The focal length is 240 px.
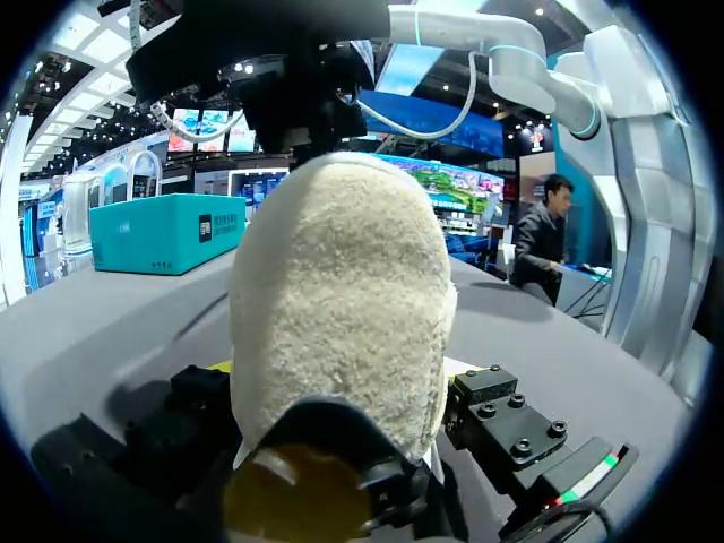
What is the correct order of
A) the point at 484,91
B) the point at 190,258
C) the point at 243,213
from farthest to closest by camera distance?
the point at 484,91, the point at 243,213, the point at 190,258

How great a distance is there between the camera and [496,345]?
191 mm

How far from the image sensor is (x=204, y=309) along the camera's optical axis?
0.230 metres

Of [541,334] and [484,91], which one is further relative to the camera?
[484,91]

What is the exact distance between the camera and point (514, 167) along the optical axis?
12.080 ft

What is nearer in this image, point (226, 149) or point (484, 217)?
point (484, 217)

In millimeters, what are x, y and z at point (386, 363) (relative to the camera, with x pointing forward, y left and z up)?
(52, -7, -22)

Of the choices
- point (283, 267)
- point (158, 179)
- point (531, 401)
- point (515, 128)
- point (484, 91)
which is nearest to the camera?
point (283, 267)

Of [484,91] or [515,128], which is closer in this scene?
[484,91]

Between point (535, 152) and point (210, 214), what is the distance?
16.069ft

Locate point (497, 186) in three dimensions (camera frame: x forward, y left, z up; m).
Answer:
(2.354, -1.688, 1.006)

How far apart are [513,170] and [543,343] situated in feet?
16.458

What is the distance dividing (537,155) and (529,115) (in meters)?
0.754

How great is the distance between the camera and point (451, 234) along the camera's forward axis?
241.8cm

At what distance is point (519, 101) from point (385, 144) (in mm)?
2934

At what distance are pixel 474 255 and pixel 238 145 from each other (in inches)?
190.41

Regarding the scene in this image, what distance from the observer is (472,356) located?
6.91 inches

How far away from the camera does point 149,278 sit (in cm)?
29.9

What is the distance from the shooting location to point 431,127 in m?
2.313

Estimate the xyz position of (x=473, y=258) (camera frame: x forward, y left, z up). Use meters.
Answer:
(2.430, -1.315, 0.137)

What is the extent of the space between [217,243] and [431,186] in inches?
91.70

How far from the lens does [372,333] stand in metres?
0.054

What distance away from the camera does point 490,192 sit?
2.363m
